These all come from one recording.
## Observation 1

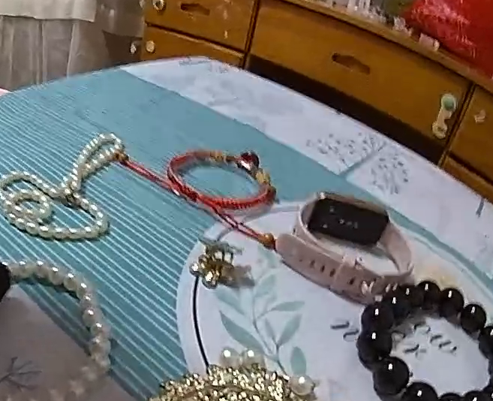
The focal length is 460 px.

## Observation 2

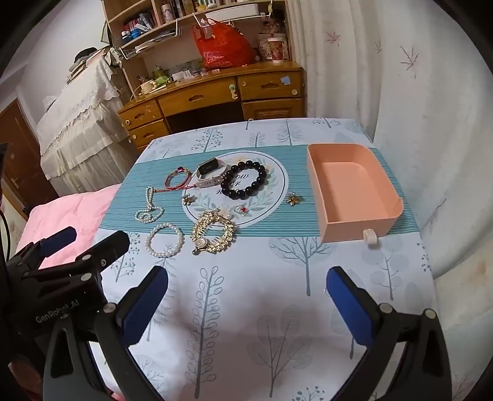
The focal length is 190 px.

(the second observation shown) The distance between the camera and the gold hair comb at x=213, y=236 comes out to 28cm.
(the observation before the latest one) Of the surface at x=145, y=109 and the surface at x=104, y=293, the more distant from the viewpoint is the surface at x=145, y=109.
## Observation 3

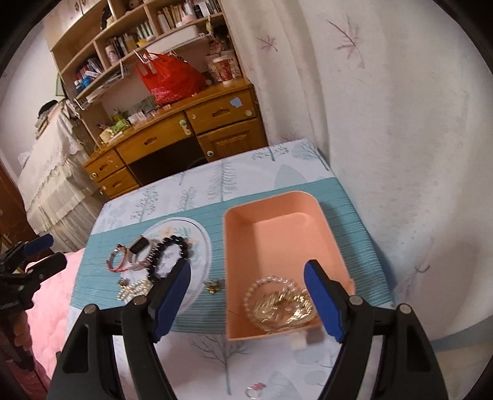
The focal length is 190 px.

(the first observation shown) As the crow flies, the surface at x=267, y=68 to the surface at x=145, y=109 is 76cm.
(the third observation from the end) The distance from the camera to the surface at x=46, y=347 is 14cm.
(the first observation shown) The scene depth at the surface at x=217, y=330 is 17cm.
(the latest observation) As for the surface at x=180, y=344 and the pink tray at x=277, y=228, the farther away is the pink tray at x=277, y=228.
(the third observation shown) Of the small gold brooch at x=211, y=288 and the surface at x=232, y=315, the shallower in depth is the surface at x=232, y=315.
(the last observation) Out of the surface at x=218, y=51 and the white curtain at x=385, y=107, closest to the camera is the white curtain at x=385, y=107.
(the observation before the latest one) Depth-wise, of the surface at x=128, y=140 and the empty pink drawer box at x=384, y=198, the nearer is the empty pink drawer box at x=384, y=198.
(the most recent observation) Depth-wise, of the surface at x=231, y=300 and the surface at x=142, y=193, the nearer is the surface at x=231, y=300.
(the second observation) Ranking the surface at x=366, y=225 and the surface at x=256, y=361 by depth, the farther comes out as the surface at x=366, y=225.
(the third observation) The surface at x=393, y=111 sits 11cm from the camera.
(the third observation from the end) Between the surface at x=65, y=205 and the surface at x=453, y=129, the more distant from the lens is the surface at x=453, y=129.
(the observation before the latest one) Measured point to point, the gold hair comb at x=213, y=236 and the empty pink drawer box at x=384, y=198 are 29cm apart.
